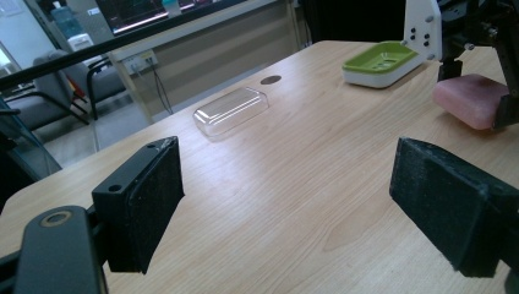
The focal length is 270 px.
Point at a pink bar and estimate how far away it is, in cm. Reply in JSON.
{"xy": [470, 102], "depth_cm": 26.8}
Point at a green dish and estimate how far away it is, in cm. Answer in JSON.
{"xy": [381, 60], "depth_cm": 50.6}
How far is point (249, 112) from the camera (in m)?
0.502
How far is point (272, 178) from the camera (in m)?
0.335
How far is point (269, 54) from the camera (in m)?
1.842
